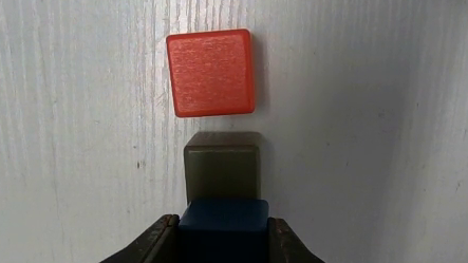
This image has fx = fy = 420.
How far apart are the fingertips and the dark blue cube located at x=221, y=231? Report lengths in cm.

1.8 centimeters

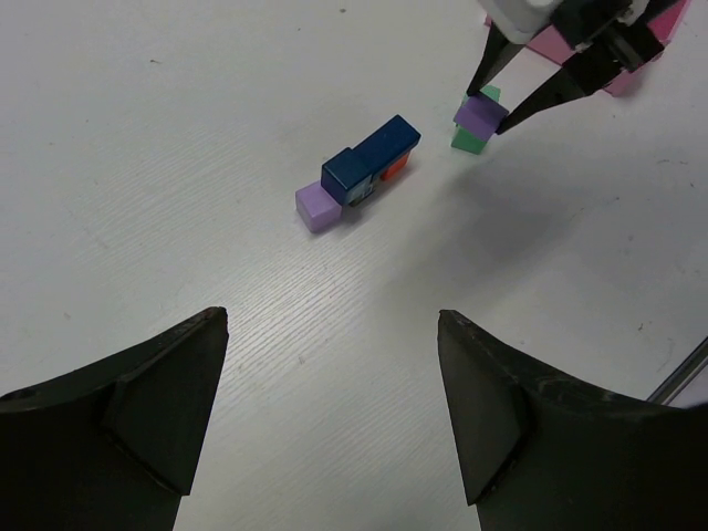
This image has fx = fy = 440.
How far apart are the fingertips and the purple cube located at x=318, y=209?
a) 33.2 centimeters
b) 14.6 centimeters
c) 22.0 centimeters
d) 50.1 centimeters

c

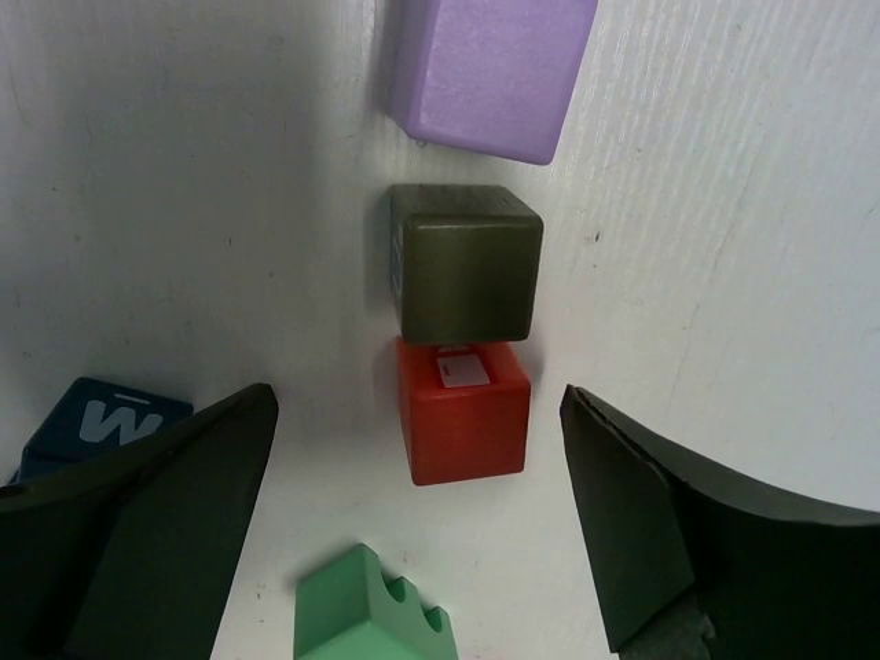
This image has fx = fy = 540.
How far apart are the fingertips and the red cube located at x=465, y=395?
a) 10.7 centimeters
b) 5.2 centimeters
c) 2.5 centimeters

c

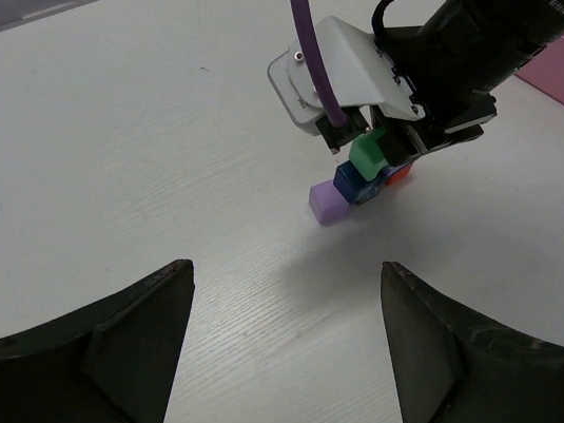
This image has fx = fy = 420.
How far apart are the fingertips and the green block located at x=367, y=158?
a) 10.4 centimeters
b) 21.9 centimeters

b

